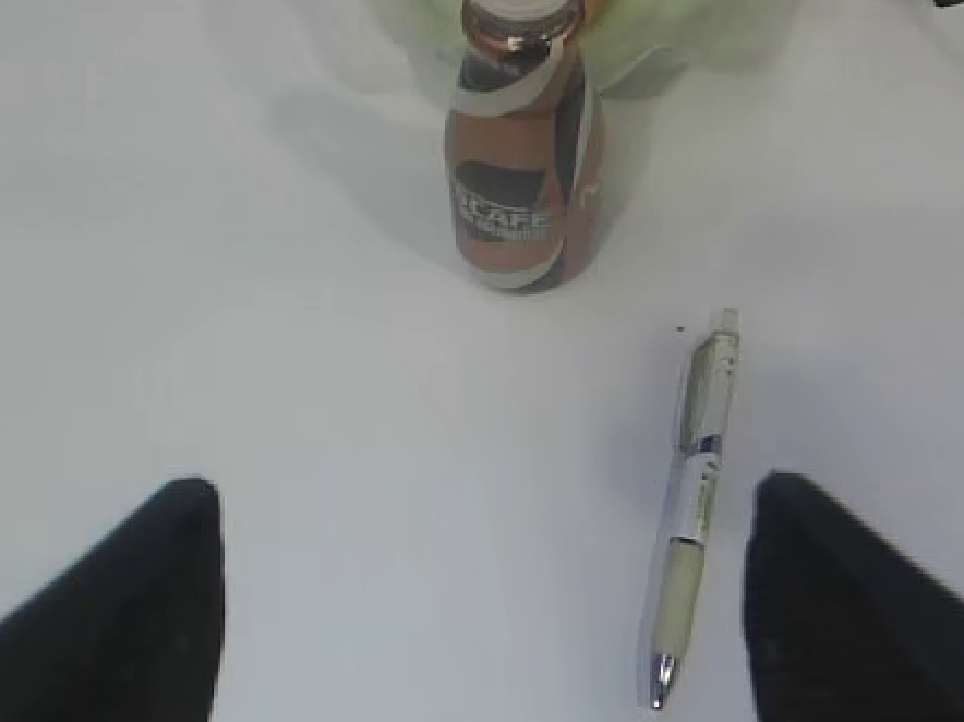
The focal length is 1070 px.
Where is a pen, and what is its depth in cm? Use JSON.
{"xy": [707, 393], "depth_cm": 39.3}
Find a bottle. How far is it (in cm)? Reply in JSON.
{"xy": [522, 147], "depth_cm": 34.6}
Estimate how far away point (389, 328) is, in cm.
42.2
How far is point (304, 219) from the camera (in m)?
0.45
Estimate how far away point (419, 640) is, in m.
0.36
